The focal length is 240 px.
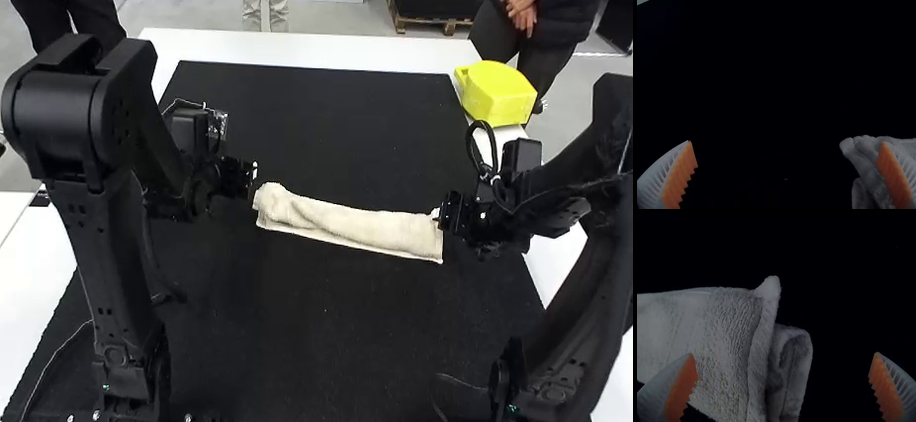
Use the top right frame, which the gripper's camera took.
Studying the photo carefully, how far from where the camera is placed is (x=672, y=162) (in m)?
0.101

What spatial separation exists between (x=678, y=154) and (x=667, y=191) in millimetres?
25

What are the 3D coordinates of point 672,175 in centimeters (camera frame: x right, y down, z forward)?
(-5.4, 3.1, 9.4)

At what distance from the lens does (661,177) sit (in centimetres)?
9.0

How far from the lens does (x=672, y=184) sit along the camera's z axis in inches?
3.63

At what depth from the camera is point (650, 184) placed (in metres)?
0.084

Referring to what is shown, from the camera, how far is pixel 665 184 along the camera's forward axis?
8.8 centimetres

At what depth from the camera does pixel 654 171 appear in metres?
0.090

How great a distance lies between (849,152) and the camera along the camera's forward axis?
0.686ft

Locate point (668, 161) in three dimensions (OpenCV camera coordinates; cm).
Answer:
(-5.9, 2.6, 10.0)

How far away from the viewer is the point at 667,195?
0.085m

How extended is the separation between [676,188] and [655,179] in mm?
13

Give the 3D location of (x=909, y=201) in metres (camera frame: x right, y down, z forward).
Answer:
(0.053, 0.040, 0.085)

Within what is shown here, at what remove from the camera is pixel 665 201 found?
0.083 metres
